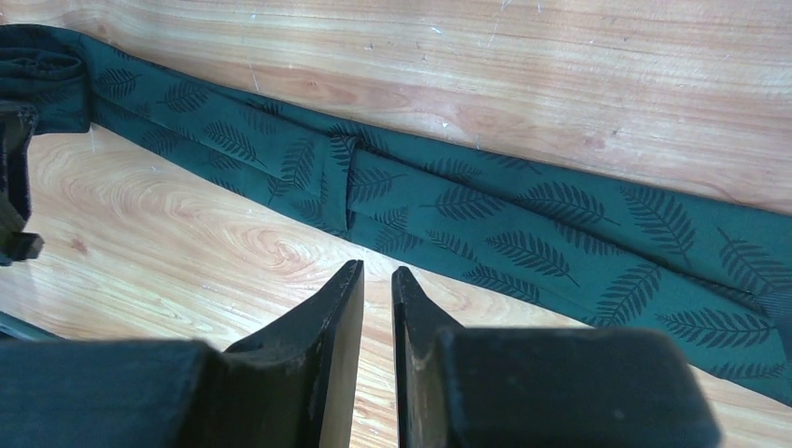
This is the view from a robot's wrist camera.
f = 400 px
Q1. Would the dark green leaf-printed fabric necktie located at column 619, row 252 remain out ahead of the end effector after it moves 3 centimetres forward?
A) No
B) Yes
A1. A

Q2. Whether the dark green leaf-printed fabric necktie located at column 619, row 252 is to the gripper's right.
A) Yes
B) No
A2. A

